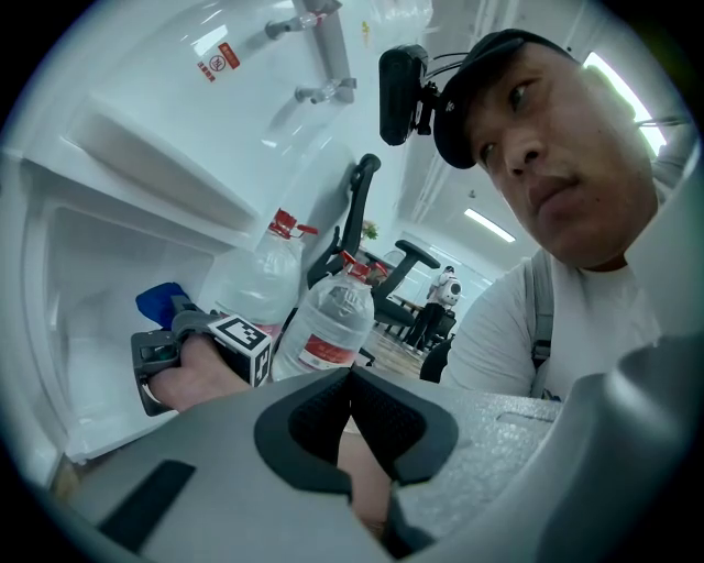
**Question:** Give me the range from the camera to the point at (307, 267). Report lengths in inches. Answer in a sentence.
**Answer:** The camera sees the point at (307, 267) at a depth of 38 in.

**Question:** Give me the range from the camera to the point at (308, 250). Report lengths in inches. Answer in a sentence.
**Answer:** The camera sees the point at (308, 250) at a depth of 38 in.

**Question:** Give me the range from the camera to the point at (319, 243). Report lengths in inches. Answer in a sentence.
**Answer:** The camera sees the point at (319, 243) at a depth of 41 in.

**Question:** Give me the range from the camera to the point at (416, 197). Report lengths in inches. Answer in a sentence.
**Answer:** The camera sees the point at (416, 197) at a depth of 126 in.

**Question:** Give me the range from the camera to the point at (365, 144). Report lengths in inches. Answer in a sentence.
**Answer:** The camera sees the point at (365, 144) at a depth of 36 in.

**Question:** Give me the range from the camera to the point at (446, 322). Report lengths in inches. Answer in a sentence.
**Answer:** The camera sees the point at (446, 322) at a depth of 122 in.

